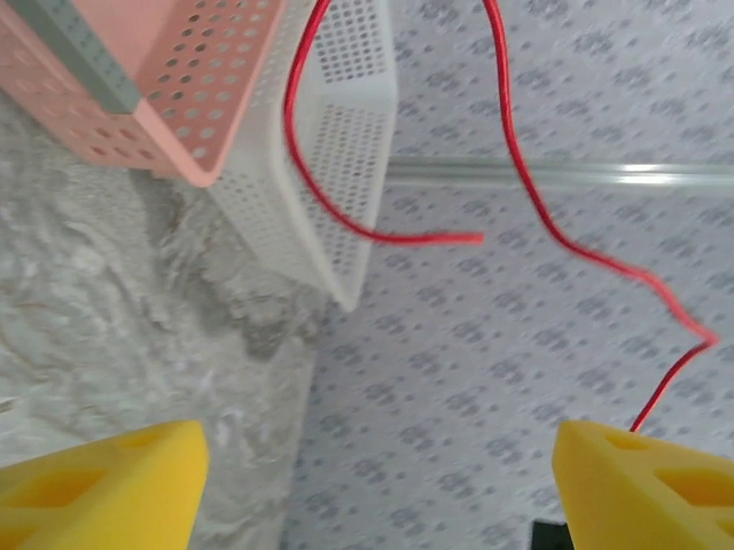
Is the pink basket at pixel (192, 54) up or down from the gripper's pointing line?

The gripper should go up.

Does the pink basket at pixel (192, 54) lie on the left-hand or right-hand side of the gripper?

Going by the photo, left.

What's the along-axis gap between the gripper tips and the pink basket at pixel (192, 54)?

It's 25.9 centimeters.

